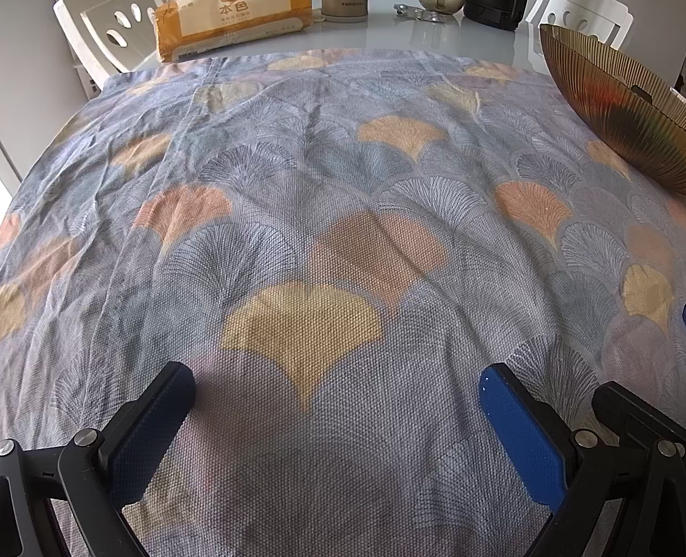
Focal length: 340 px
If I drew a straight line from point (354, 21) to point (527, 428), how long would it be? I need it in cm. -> My estimate is 52.2 cm.
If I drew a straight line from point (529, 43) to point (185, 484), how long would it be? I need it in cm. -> My estimate is 70.0 cm.
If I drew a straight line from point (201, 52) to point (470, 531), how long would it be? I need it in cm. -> My estimate is 47.0 cm.
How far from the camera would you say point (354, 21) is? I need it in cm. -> Close to 39.1 cm.
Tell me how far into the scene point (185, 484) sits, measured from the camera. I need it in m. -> I'd say 0.090 m.
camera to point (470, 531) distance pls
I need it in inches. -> Roughly 3.3 in from the viewpoint.
